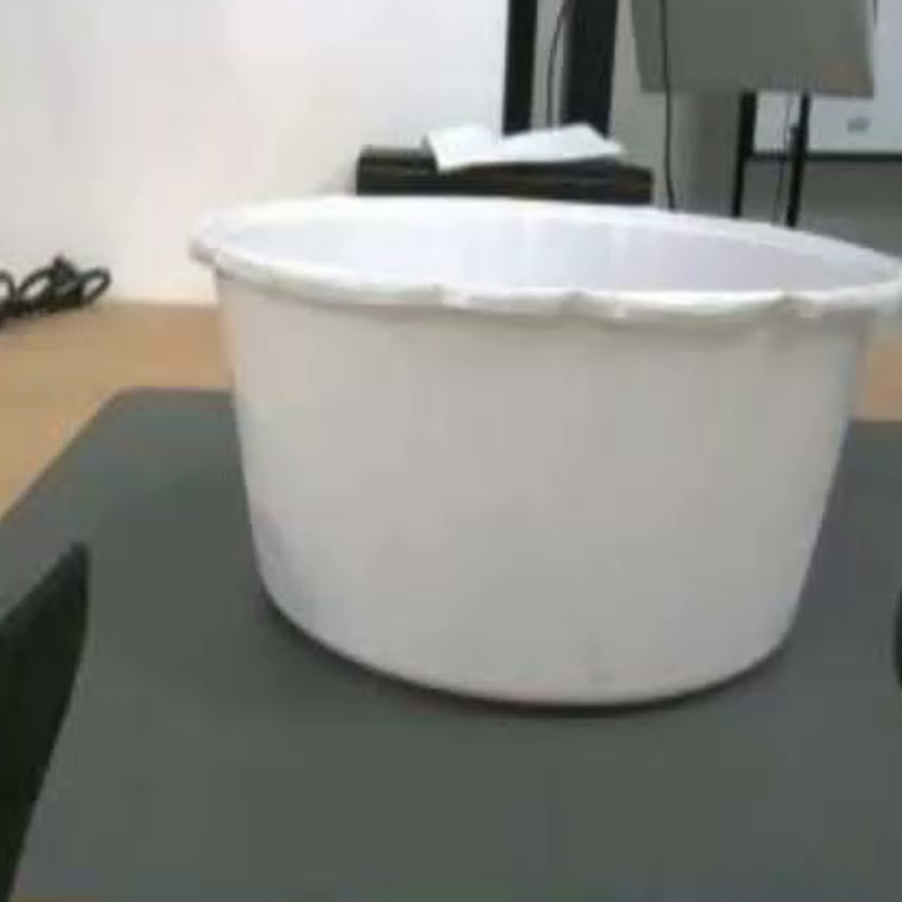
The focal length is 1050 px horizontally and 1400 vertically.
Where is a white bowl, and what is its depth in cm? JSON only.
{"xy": [540, 430], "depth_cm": 27.2}
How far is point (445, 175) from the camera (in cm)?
69.2
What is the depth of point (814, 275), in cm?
37.5
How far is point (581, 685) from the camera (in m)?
0.311
